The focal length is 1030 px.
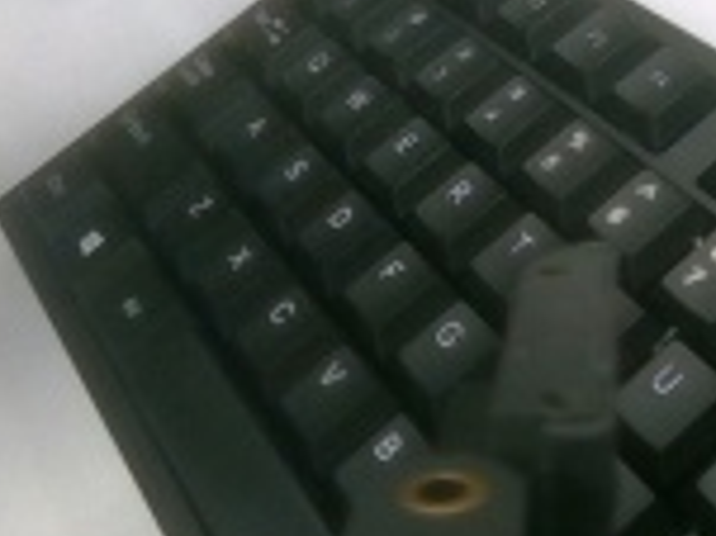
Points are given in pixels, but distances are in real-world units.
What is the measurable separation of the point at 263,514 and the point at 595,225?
0.227 ft

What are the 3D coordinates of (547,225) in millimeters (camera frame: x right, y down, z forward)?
(32, -7, 171)

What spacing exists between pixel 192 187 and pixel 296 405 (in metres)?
0.065

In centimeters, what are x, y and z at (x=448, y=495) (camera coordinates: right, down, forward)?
(0.6, 1.6, 7.2)

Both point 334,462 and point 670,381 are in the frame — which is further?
point 334,462

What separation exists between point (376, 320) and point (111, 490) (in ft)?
0.219

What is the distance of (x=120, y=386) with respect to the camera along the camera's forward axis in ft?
0.664

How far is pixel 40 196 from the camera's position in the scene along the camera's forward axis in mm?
243

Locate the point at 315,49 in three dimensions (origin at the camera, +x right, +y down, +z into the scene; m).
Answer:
(-0.008, -0.047, 0.229)

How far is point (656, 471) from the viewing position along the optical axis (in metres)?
0.140

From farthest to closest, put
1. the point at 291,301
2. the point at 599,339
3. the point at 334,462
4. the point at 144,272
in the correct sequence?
the point at 144,272 > the point at 291,301 > the point at 334,462 > the point at 599,339

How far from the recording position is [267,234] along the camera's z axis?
0.207 metres

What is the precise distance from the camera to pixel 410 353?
16.9cm

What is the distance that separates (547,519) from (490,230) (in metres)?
0.109

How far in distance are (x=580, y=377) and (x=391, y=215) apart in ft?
0.385

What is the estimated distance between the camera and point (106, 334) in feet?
0.683

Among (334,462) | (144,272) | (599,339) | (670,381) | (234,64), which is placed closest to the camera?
(599,339)

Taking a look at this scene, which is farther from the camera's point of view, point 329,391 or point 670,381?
point 329,391

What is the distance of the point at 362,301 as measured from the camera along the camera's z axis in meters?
0.181

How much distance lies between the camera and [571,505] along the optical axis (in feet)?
0.237

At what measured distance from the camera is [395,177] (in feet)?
0.637

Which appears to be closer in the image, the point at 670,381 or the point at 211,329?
the point at 670,381
